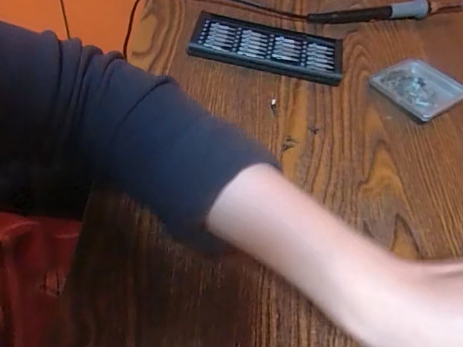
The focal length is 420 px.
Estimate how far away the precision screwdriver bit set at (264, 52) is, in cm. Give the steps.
Edge pixels: (191, 34), (342, 64)
Actual size ≈ 16.1 cm
Size in the image = √((342 - 191)² + (64 - 34)²) = 154 px
Distance from the camera = focal length · actual size / size in the image = 420 · 16.1 / 154 = 43.9 cm
